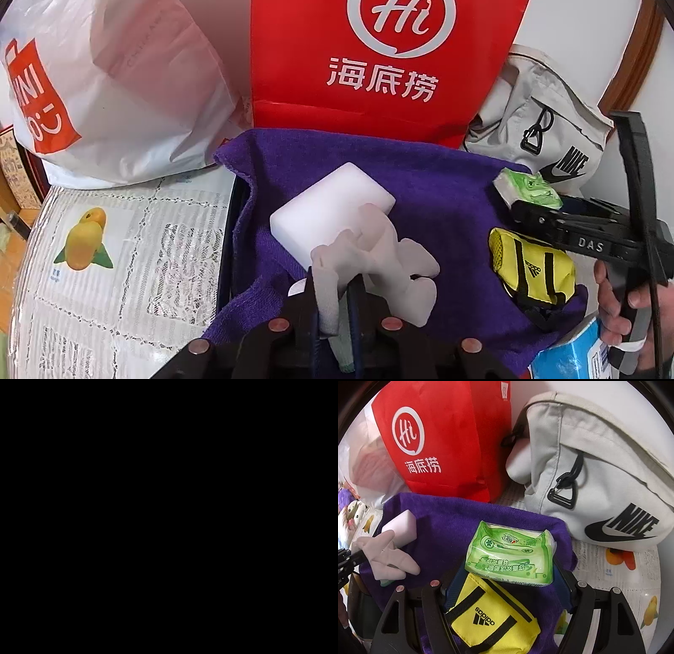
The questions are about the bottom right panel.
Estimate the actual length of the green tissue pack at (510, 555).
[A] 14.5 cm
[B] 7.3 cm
B
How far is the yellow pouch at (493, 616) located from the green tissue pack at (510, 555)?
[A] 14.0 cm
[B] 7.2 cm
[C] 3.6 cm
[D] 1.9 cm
B
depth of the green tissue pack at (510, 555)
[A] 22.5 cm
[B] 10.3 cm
B
